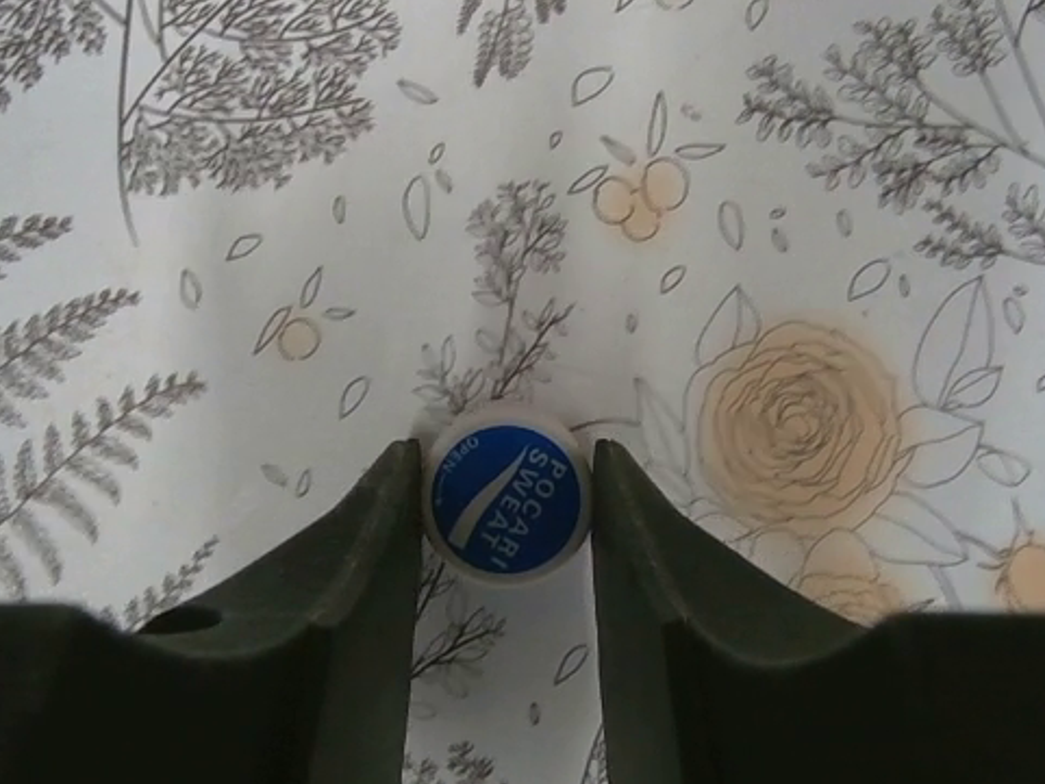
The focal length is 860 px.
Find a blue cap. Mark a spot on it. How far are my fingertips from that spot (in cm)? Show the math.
Where the fingertips would meet: at (509, 462), depth ≈ 14.9 cm
Blue cap: at (507, 498), depth ≈ 13.6 cm
Ahead = object depth - fingertip depth = 13.6 - 14.9 = -1.3 cm
Right of the fingertips ≈ 0.0 cm
Down from the fingertips ≈ 0.4 cm
Total distance = sqrt(ahead^2 + right^2 + down^2) = sqrt((-1.3)^2 + 0.0^2 + 0.4^2) = 1.4 cm
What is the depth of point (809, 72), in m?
0.158
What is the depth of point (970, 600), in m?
0.159
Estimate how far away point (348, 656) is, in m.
0.064
